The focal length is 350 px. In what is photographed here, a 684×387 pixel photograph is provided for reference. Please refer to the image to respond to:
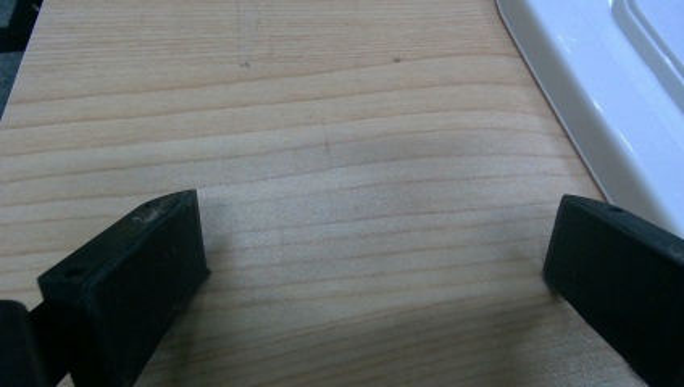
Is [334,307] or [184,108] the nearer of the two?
[334,307]

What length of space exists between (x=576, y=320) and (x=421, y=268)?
0.137 ft

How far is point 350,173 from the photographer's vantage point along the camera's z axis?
108 millimetres

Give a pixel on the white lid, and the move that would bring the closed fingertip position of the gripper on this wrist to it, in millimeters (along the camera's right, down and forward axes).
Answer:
(597, 97), offset (71, -38, -4)

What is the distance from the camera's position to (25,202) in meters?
0.10

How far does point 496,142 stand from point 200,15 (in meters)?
0.12

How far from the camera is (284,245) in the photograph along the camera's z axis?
0.10m

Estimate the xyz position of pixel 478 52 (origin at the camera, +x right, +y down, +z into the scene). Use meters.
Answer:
(0.050, -0.053, 0.129)

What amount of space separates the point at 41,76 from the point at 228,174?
0.08 m

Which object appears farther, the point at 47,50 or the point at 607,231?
the point at 47,50

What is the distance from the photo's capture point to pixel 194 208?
80mm

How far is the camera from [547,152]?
0.367 feet

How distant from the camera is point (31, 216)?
0.10 meters

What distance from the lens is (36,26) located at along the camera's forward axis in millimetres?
134

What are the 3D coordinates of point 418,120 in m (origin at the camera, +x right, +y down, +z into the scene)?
(0.025, -0.025, 0.117)

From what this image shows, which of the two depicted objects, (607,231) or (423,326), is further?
(423,326)

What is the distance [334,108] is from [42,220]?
0.09m

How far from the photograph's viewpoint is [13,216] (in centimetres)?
10.2
